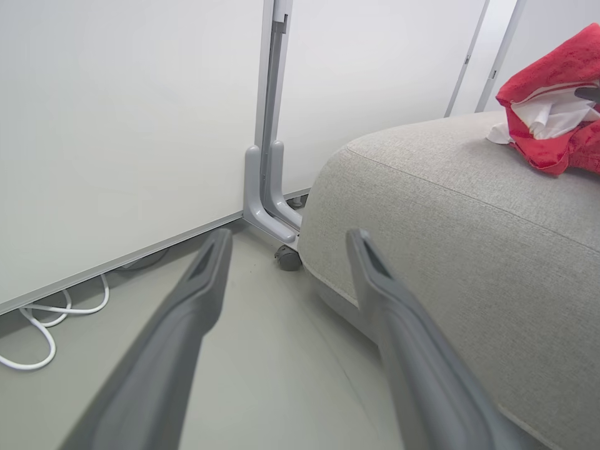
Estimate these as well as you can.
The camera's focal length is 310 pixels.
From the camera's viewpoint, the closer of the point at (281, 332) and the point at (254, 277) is the point at (281, 332).
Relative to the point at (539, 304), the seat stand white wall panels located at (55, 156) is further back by 11.0 cm.
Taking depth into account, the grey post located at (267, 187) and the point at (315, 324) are 36.4 cm apart.
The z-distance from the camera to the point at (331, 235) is 47.9 cm.
